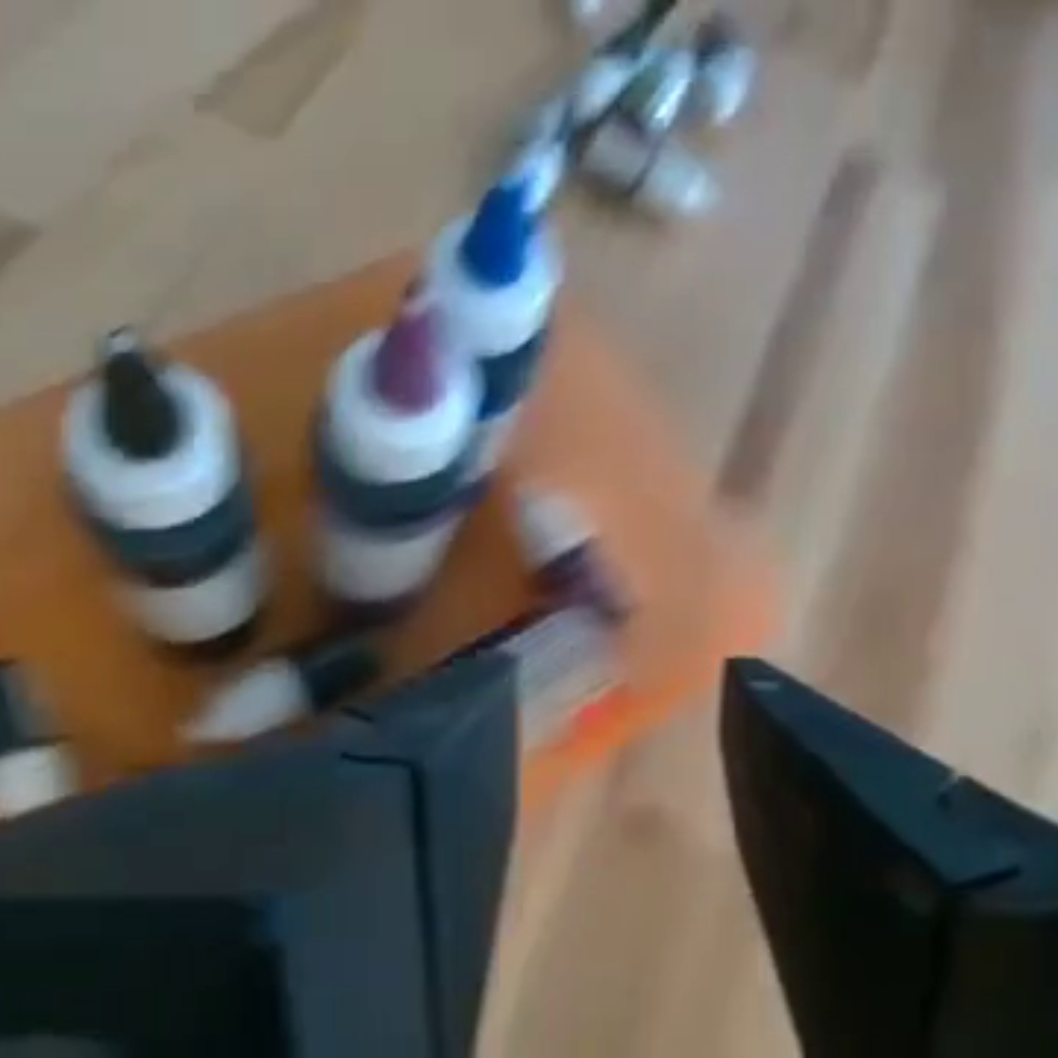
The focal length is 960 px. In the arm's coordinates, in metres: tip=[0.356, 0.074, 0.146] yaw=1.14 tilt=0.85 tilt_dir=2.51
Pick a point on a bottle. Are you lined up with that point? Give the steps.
Bottle: at (154, 451)
Where the gripper would land, going straight down: (446, 864)
Gap right in the image ≈ -0.067 m
Gap up in the image ≈ 0.052 m
Image right, in the arm's axes = (cos(yaw), sin(yaw)) = (cos(1.14), sin(1.14)) = (0.418, 0.909)
Image up, in the arm's axes = (-sin(yaw), cos(yaw)) = (-0.909, 0.418)
Move = gap right × image right + gap up × image up = -0.067 × (0.418, 0.909) + 0.052 × (-0.909, 0.418) = (-0.075, -0.039) m
New position = tip + move = (0.356, 0.074) + (-0.075, -0.039) = (0.281, 0.035) m
Distance to move = √((-0.075)² + (-0.039)²) = 0.085 m
Lined up (within 0.02 m)? 0.085 ≥ 0.02, so no
